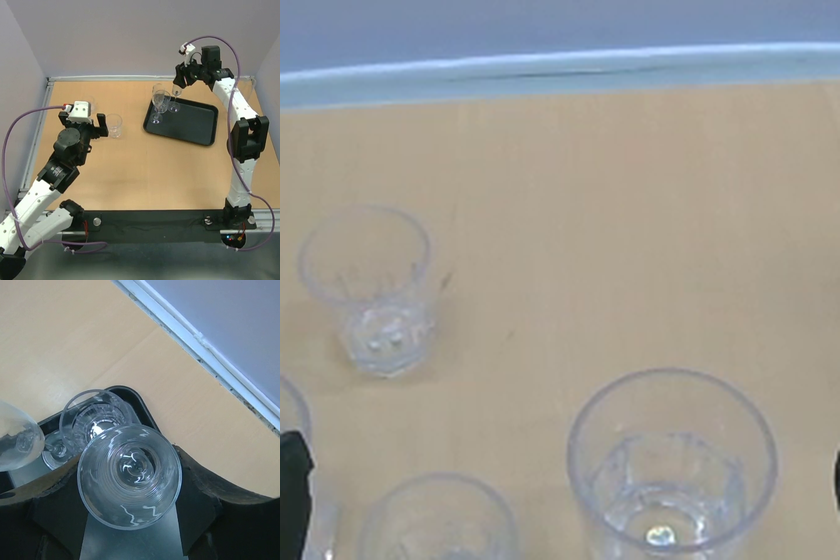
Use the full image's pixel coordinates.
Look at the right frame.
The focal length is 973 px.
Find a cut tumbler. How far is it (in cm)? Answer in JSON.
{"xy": [370, 291], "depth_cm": 50.1}
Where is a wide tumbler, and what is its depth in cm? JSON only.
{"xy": [672, 489], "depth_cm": 47.3}
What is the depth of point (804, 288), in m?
0.550
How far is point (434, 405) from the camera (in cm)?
50.3
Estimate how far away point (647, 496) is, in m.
0.472
